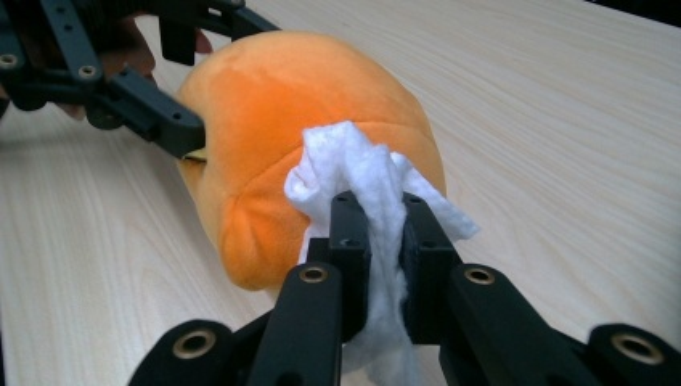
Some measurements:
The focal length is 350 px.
<question>Give the 3D distance separating the crumpled white wipe at 354,164 and the spot at pixel 561,261. Measure in centimetres. Digits only.</question>
<answer>15.3</answer>
<question>What's the spatial distance between the spot at pixel 601,222 and the spot at pixel 476,317? Measure in centimetres. Digits only.</question>
<answer>19.7</answer>
<question>What's the distance to the crumpled white wipe at 354,164 from the camera position? Measure in centimetres. Digits only.</question>
<answer>9.8</answer>
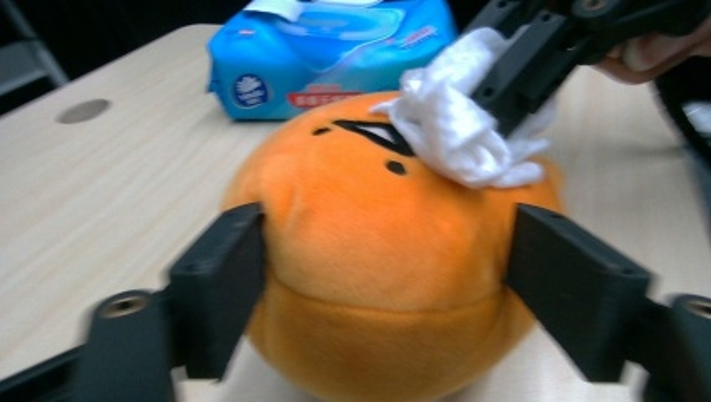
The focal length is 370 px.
<question>Give the 3D distance separating the toy at 378,252 and the spot at pixel 539,270. Measure in centimetres. Digits only.</question>
<answer>3.6</answer>
<question>What's the spatial distance between the spot at pixel 165,74 and the spot at pixel 341,315? Measure in centimetres. Digits only.</question>
<answer>44.2</answer>
<question>What's the distance to the toy at 378,252 from the camera position? Measure in centimetres. Digits only.</question>
<answer>7.7</answer>
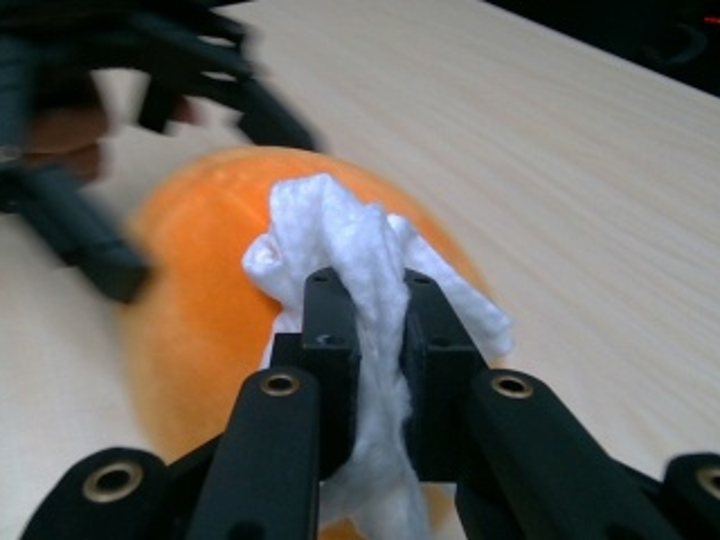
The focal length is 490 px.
<question>Give the 3D distance separating the white tissue at 352,255 and the spot at pixel 442,82. Measure in centimetres. Digits only.</question>
<answer>38.0</answer>
<question>What's the spatial distance between the spot at pixel 520,109 and the spot at pixel 705,196? Measure in centimetres. Digits only.</question>
<answer>14.4</answer>
<question>What's the distance to the spot at pixel 520,109 from the camera position? Measure in centimetres. Digits only.</question>
<answer>41.0</answer>
